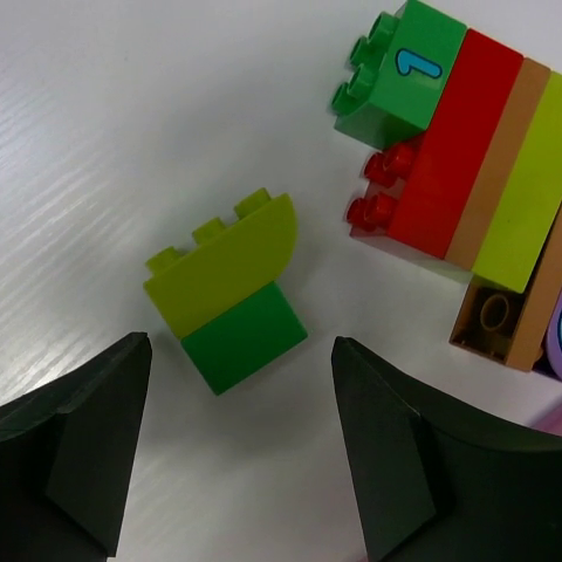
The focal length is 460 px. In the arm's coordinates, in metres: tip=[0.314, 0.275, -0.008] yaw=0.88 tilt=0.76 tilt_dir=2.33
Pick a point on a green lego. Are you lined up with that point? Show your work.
Green lego: pixel (404, 61)
Where the gripper would land if it went straight down: (236, 353)
Error right in the picture: about 0.046 m
Error up in the picture: about 0.086 m
Picture right, in the arm's axes = (cos(yaw), sin(yaw)) = (cos(0.88), sin(0.88)) = (0.637, 0.771)
Picture up, in the arm's axes = (-sin(yaw), cos(yaw)) = (-0.771, 0.637)
Move = error right * picture right + error up * picture up = 0.046 * (0.637, 0.771) + 0.086 * (-0.771, 0.637) = (-0.037, 0.090) m
Target = tip + move = (0.314, 0.275) + (-0.037, 0.090) = (0.277, 0.365) m
Length of the move = sqrt((-0.037)^2 + 0.090^2) = 0.097 m
Lined up (within 0.02 m)? 0.097 >= 0.02, so no
